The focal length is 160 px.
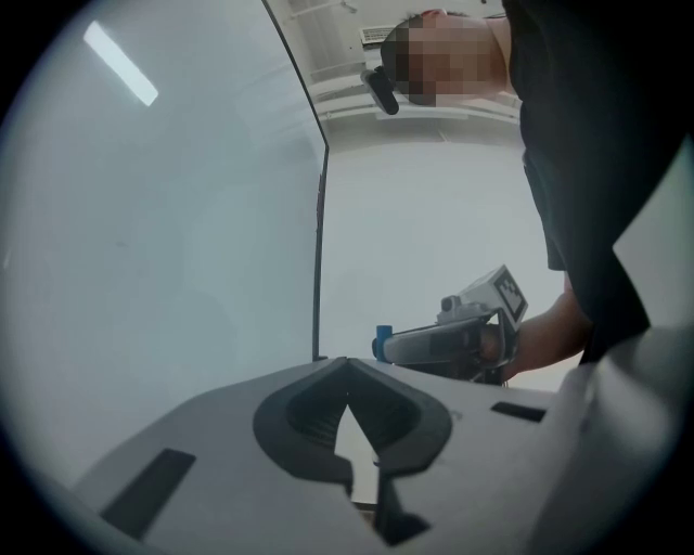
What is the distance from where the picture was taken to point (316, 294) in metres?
0.295

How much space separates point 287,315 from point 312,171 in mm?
295

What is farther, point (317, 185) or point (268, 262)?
point (317, 185)

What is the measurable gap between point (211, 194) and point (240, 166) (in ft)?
0.168

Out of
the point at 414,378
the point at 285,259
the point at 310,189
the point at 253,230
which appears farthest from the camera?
the point at 310,189

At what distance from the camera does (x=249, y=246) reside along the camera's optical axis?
5.98 inches

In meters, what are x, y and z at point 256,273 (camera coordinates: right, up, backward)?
(-0.097, 0.004, -0.161)

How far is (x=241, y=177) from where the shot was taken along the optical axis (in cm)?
13.3

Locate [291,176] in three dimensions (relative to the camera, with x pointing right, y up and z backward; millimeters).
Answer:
(-90, 161, -228)

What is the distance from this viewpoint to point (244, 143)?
5.05 inches

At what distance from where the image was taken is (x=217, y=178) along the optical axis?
10.6 cm

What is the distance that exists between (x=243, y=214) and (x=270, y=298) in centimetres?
9.8

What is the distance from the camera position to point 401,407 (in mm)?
61

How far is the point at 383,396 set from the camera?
7.2 cm

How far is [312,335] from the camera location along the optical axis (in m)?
0.272

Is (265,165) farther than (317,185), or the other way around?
(317,185)

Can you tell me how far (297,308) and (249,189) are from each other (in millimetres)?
170
